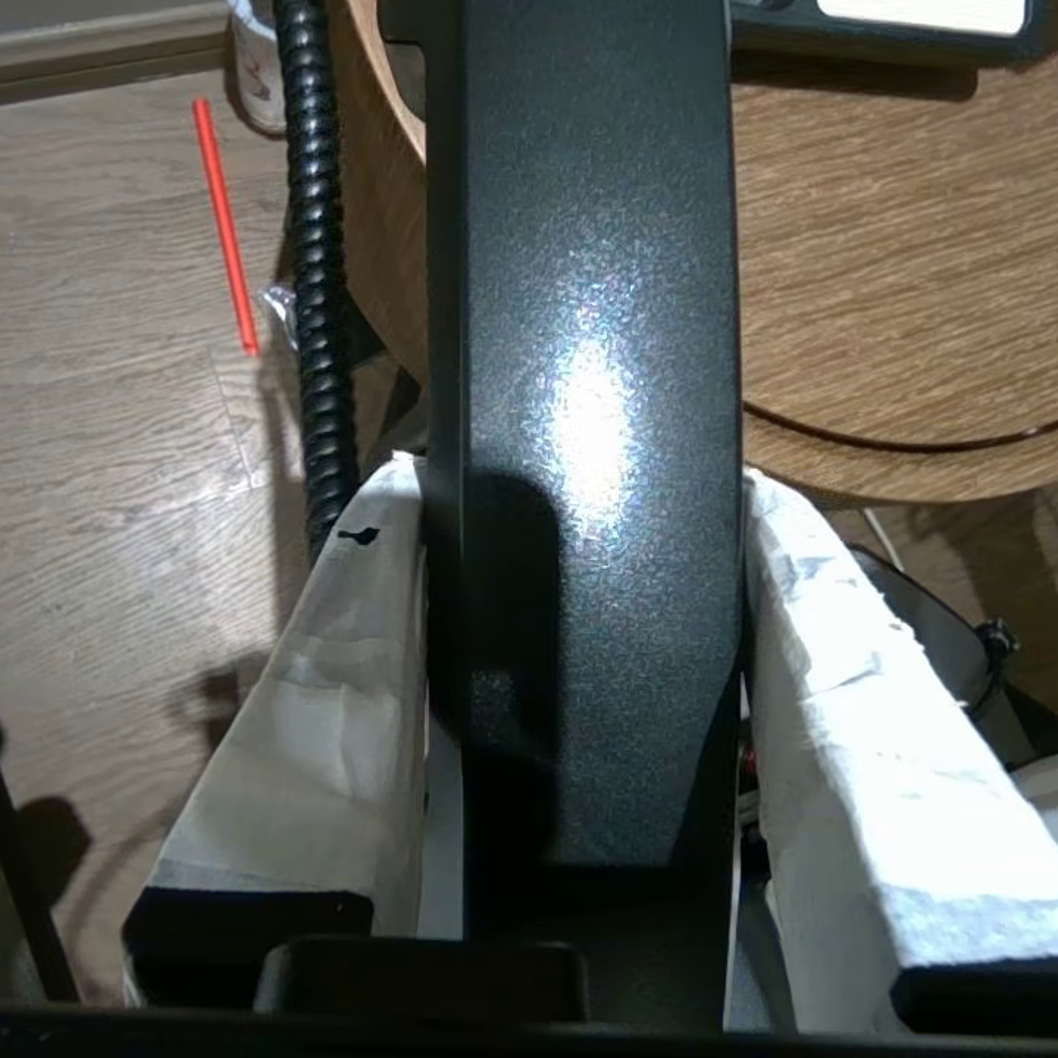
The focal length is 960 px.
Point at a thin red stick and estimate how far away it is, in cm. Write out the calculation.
Position in the image: (225, 222)
Edge pixels: (197, 97), (253, 354)
Apparent size = √((253 - 197)² + (354 - 97)²) = 263 px
Real size ≈ 23.5 cm
Distance = focal length × real size / apparent size = 960 × 23.5 / 263 = 85.8 cm
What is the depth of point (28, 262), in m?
0.81
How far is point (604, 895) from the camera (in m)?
0.09
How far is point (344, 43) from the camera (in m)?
0.27
